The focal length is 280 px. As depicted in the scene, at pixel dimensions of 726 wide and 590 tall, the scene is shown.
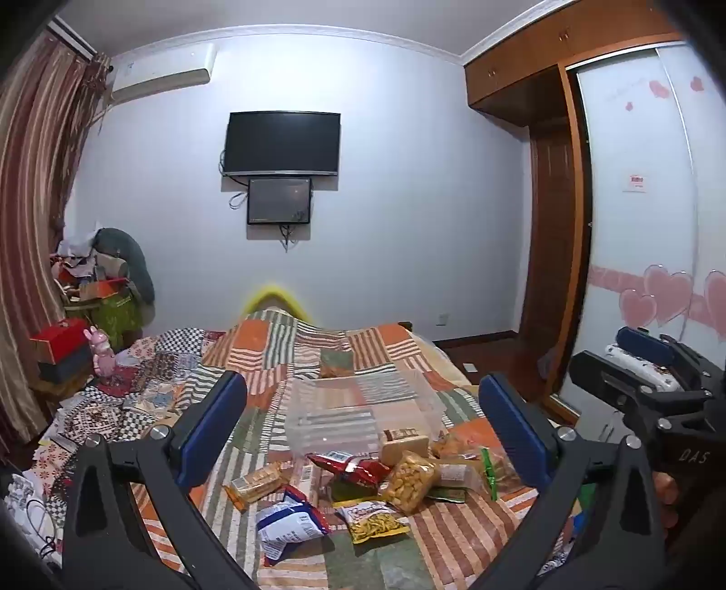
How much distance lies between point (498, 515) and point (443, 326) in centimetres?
199.8

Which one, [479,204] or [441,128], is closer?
[441,128]

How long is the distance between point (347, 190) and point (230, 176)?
30.17 inches

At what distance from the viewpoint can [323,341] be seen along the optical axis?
1018 millimetres

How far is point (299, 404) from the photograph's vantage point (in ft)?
1.713

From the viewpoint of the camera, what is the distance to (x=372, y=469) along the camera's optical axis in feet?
0.987

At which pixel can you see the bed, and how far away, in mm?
[317, 354], 838 mm

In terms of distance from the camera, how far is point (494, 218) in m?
2.076

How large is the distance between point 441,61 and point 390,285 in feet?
6.429

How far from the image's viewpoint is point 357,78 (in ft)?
5.073

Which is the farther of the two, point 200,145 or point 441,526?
point 200,145

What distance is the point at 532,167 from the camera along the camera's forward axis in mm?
1993

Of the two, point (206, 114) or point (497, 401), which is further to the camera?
point (206, 114)

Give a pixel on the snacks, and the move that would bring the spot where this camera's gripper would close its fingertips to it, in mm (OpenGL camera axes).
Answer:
(363, 481), offset (-1, -190, -148)

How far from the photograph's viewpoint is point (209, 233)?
5.077ft

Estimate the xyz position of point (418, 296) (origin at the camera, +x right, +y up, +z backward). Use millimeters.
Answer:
(399, -20, -2042)

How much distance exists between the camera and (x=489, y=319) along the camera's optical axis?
7.552 feet

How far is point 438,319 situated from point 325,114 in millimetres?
1710

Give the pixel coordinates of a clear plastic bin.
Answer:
(363, 409)

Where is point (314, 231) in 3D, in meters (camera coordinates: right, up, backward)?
(-0.316, 0.397, -1.736)
